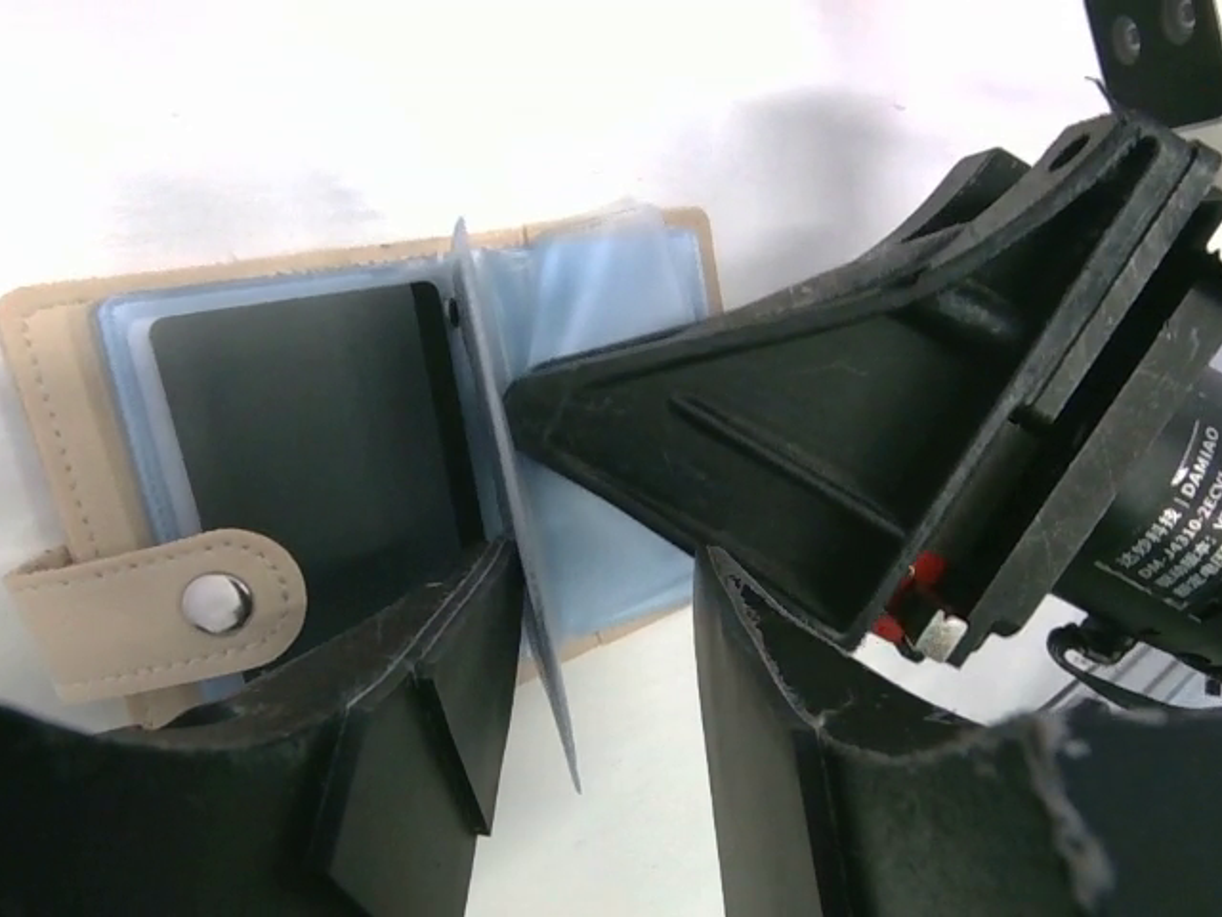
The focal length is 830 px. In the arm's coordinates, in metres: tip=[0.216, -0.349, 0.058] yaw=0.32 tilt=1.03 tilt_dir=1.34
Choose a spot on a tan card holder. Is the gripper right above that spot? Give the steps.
Tan card holder: at (46, 409)
Spot straight below the gripper: (466, 529)
Gap right in the picture ≈ -0.077 m
Gap up in the picture ≈ 0.028 m
Picture right, in the arm's axes = (cos(yaw), sin(yaw)) = (cos(0.32), sin(0.32)) = (0.949, 0.315)
Picture up, in the arm's axes = (-sin(yaw), cos(yaw)) = (-0.315, 0.949)
Move = gap right × picture right + gap up × picture up = -0.077 × (0.949, 0.315) + 0.028 × (-0.315, 0.949) = (-0.082, 0.002) m
Goal = tip + move = (0.216, -0.349) + (-0.082, 0.002) = (0.134, -0.347) m
Distance to move = √((-0.082)² + 0.002²) = 0.082 m
Lined up (within 0.02 m)? 0.082 ≥ 0.02, so no
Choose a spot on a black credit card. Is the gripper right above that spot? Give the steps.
Black credit card: at (310, 430)
Spot straight below the gripper: (466, 529)
Gap right in the picture ≈ -0.035 m
Gap up in the picture ≈ 0.023 m
Picture right, in the arm's axes = (cos(yaw), sin(yaw)) = (cos(0.32), sin(0.32)) = (0.949, 0.315)
Picture up, in the arm's axes = (-sin(yaw), cos(yaw)) = (-0.315, 0.949)
Move = gap right × picture right + gap up × picture up = -0.035 × (0.949, 0.315) + 0.023 × (-0.315, 0.949) = (-0.040, 0.011) m
Goal = tip + move = (0.216, -0.349) + (-0.040, 0.011) = (0.176, -0.338) m
Distance to move = √((-0.040)² + 0.011²) = 0.041 m
Lined up (within 0.02 m)? 0.041 ≥ 0.02, so no
